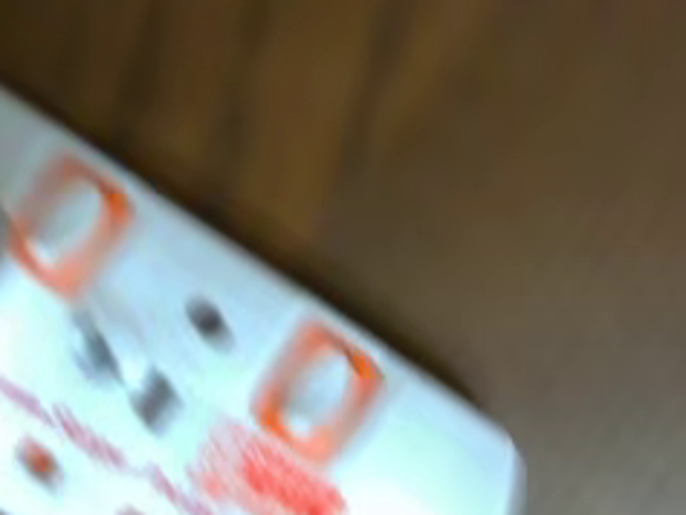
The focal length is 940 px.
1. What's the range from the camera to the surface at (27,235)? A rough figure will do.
0.16 m.
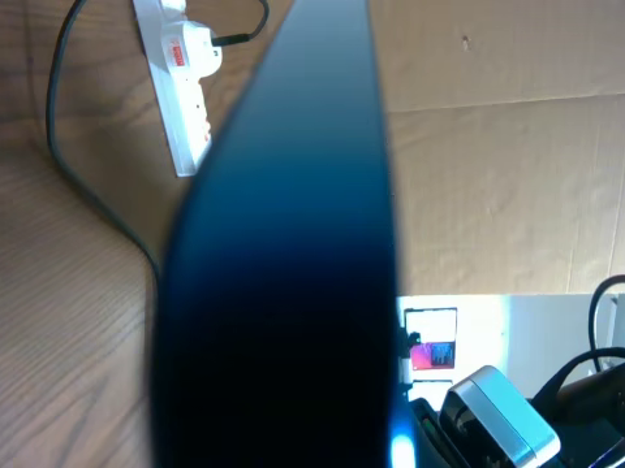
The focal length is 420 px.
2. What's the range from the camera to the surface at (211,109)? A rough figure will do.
0.58 m.
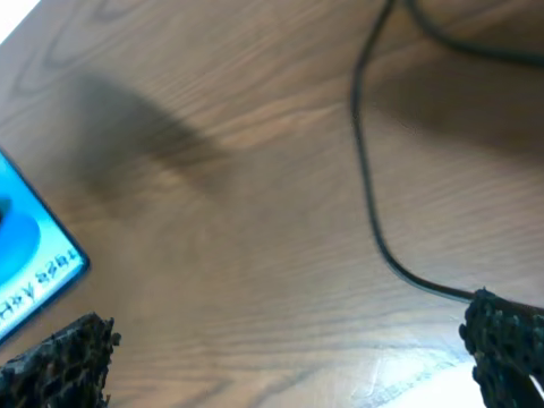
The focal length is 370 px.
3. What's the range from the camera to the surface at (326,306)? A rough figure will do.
0.27 m.
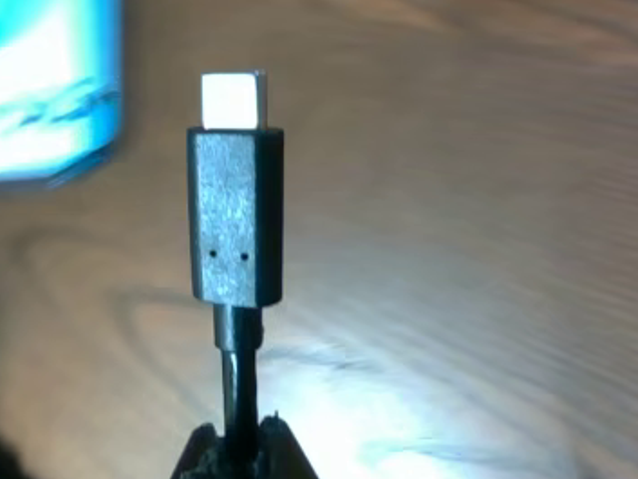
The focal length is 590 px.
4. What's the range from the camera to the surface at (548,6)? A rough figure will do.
0.30 m.
